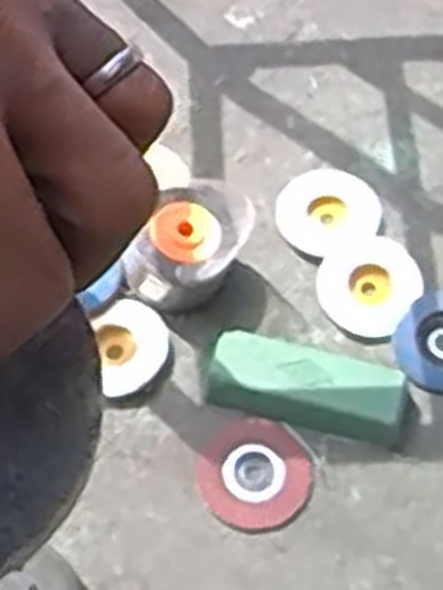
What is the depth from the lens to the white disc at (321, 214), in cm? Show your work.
Edges: (274, 213), (382, 213)
Actual size across the view ≈ 10.6 cm
Size in pixels = 382 − 274 = 108 px
Focal length ≈ 1090 px
Distance from the camera = focal length × actual size / size in pixels = 1090 × 10.6 / 108 = 107.0 cm
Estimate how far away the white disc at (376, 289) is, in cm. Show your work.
Edges: (315, 288), (424, 288)
Actual size across the view ≈ 10.3 cm
Size in pixels = 424 − 315 = 109 px
Distance from the camera = focal length × actual size / size in pixels = 1090 × 10.3 / 109 = 103.0 cm
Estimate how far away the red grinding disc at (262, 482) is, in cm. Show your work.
Edges: (196, 473), (314, 473)
Actual size across the view ≈ 10.3 cm
Size in pixels = 314 − 196 = 118 px
Distance from the camera = focal length × actual size / size in pixels = 1090 × 10.3 / 118 = 95.1 cm
